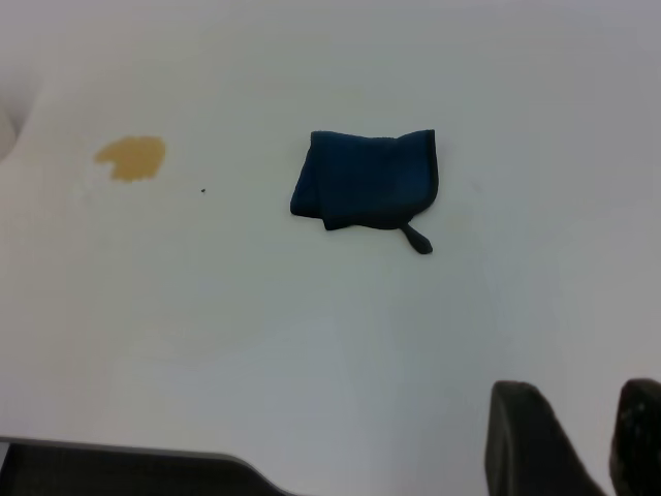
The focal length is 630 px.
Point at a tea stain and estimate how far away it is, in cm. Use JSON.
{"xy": [130, 157], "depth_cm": 63.8}
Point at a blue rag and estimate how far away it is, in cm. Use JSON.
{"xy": [367, 178], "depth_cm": 58.0}
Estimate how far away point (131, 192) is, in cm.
61.2
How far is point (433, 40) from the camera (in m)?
0.712
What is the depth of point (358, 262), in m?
0.552
